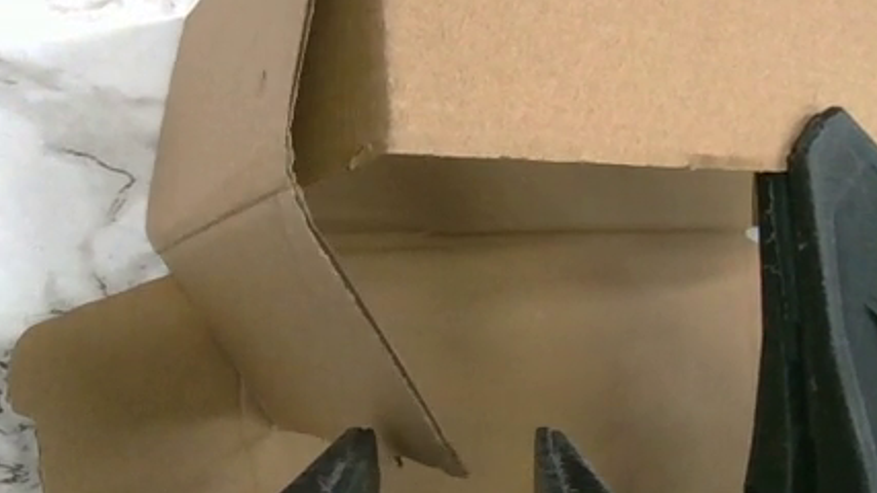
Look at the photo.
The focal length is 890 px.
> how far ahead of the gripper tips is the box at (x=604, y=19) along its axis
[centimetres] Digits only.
4.6
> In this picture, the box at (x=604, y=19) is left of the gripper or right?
right
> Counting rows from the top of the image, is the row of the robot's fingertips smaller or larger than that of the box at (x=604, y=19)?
larger
